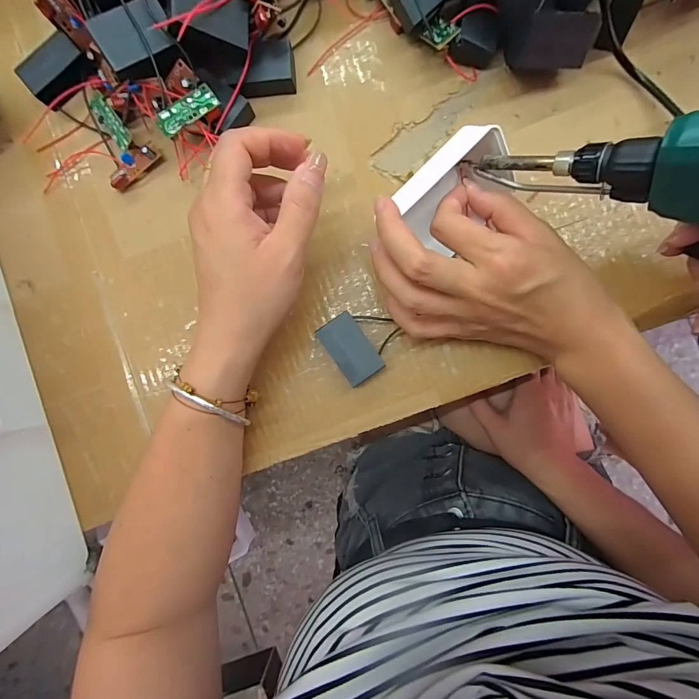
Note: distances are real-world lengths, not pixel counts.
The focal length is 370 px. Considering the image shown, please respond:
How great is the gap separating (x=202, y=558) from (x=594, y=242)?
1.121ft

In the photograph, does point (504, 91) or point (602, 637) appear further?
point (504, 91)

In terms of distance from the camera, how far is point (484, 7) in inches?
9.73

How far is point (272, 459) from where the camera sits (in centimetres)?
27.8

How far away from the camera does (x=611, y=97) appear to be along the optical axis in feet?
0.874

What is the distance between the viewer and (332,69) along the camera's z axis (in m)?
0.281

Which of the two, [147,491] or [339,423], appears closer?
[147,491]

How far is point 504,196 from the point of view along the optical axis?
232 millimetres

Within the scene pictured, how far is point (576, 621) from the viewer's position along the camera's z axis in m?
0.205

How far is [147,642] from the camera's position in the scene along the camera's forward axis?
0.231m

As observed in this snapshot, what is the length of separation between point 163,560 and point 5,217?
287 millimetres

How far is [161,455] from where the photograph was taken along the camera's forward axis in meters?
0.221

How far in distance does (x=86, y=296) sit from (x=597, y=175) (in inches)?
13.54

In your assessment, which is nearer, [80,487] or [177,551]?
[177,551]

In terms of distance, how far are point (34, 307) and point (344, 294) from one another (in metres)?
0.241

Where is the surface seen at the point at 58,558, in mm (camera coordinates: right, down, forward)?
(-199, 143, 255)

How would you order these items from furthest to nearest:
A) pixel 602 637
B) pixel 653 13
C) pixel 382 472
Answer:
1. pixel 382 472
2. pixel 653 13
3. pixel 602 637

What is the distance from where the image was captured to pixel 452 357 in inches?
10.57

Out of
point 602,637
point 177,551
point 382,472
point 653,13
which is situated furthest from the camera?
point 382,472

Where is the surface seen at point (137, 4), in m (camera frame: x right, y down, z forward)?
(-0.133, -0.216, 0.234)

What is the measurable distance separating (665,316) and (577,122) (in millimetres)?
151

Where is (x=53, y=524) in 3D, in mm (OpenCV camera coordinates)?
(-205, 121, 258)

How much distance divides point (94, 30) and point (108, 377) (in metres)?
0.227
